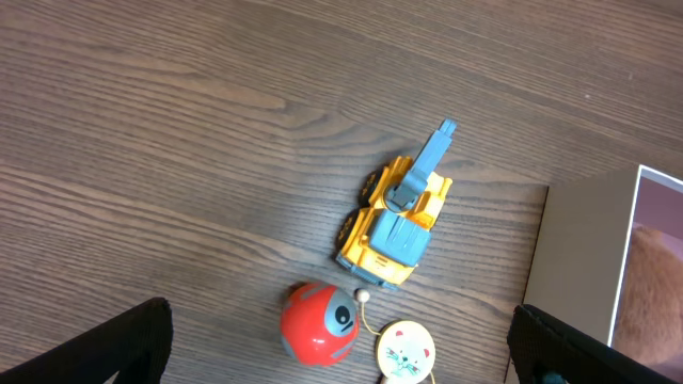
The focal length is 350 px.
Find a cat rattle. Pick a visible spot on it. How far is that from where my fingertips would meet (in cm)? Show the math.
Where the fingertips would meet: at (339, 315), depth ≈ 9.5 cm
Cat rattle: at (403, 351), depth ≈ 28.2 cm
Forward = object depth - fingertip depth = 28.2 - 9.5 = 18.7 cm
Right of the fingertips ≈ 5.1 cm
Down from the fingertips ≈ 9.6 cm
Straight-line distance = √(forward² + right² + down²) = √(18.7² + 5.1² + 9.6²) = 21.6 cm
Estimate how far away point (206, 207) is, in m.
0.286
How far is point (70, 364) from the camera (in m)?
0.061
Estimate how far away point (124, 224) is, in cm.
27.4
